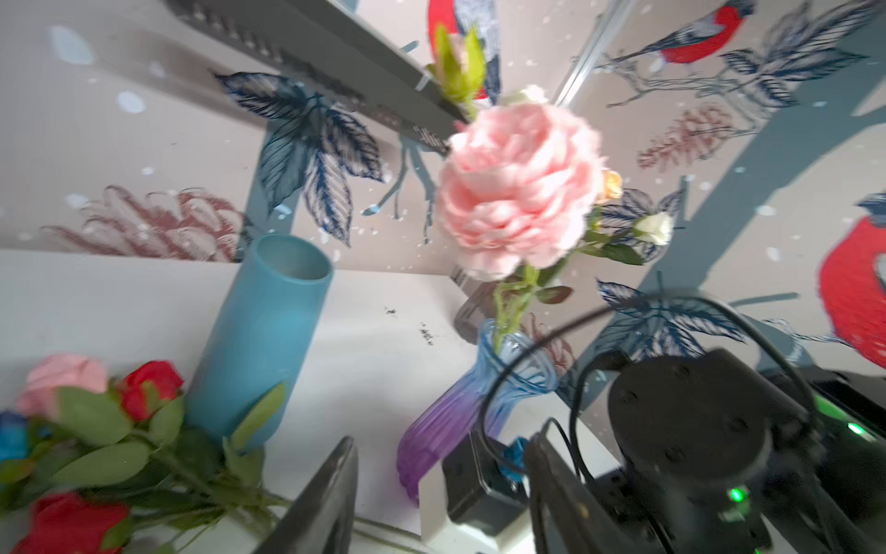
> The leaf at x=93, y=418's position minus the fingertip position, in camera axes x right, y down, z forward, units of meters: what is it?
-0.270, 0.057, 0.148
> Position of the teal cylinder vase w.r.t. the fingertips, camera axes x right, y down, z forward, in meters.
-0.144, -0.014, 0.168
